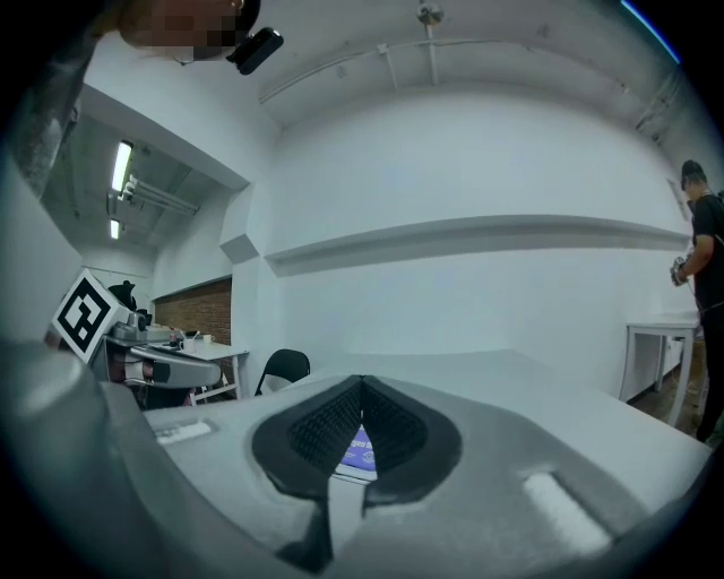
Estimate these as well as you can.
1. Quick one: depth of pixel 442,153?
0.840 m.
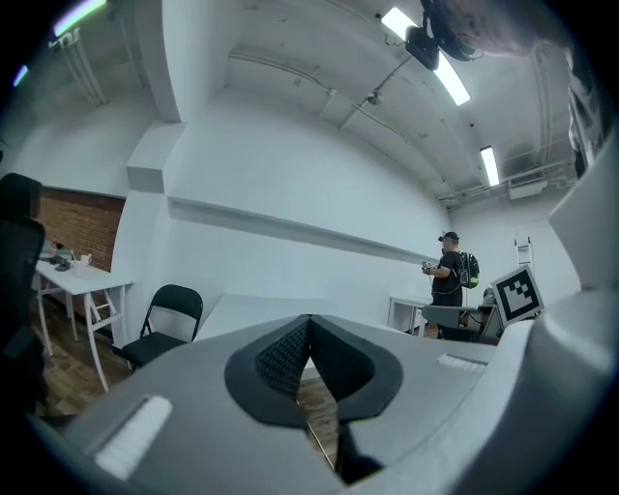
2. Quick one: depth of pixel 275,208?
1.229 m.
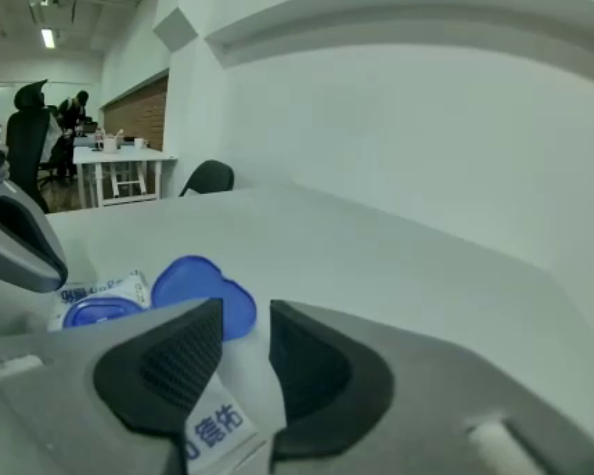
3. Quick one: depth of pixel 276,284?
0.280 m.
